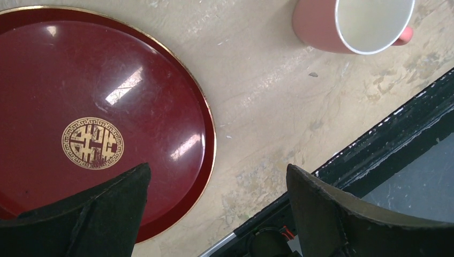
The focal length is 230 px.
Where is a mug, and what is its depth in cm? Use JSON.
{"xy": [356, 27], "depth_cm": 26.2}
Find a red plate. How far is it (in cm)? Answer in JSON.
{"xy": [104, 108], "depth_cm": 27.4}
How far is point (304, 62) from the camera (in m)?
0.31
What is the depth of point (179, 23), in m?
0.26
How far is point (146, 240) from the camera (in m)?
0.32
